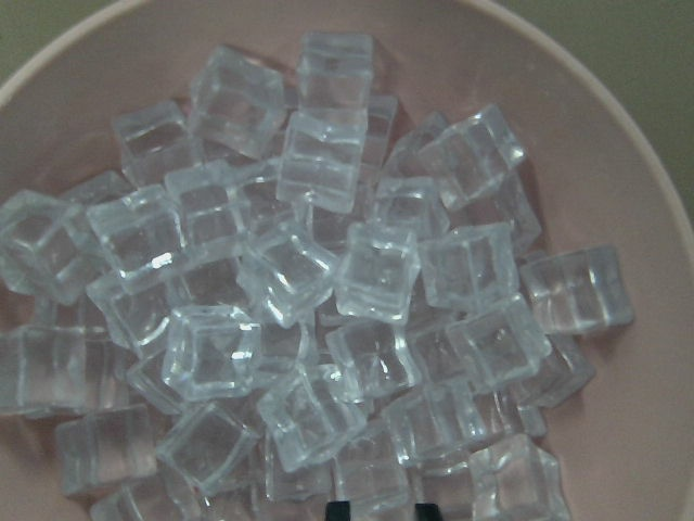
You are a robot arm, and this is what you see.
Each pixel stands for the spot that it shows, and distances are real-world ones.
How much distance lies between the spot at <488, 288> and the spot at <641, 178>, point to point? 2.0 inches
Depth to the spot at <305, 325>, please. 6.2 inches
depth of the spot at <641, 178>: 5.5 inches
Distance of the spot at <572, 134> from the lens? 5.8 inches
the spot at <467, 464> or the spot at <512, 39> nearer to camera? the spot at <512, 39>
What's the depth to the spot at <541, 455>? 6.4 inches
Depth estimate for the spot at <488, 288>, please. 6.1 inches
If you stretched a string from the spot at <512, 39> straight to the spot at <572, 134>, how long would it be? 1.3 inches
